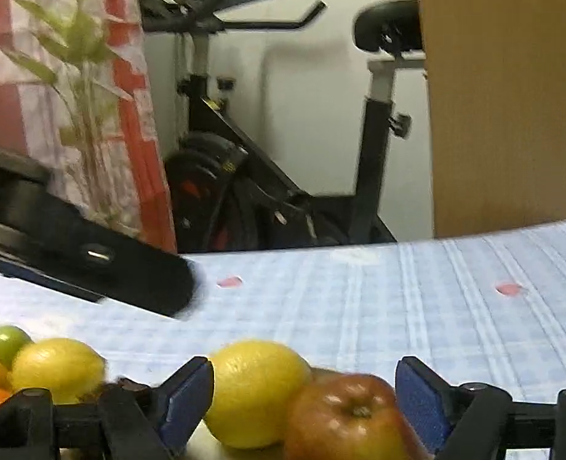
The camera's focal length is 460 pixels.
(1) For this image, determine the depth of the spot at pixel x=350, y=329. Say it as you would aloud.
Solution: thirteen inches
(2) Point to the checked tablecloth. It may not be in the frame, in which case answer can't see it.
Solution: x=521, y=338
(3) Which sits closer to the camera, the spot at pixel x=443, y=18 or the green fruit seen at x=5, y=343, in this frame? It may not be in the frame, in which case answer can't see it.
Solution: the green fruit seen at x=5, y=343
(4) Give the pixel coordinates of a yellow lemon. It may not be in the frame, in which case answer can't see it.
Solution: x=255, y=392
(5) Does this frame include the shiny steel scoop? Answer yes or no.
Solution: no
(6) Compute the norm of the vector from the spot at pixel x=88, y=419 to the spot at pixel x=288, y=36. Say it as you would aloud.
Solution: fifty-four inches
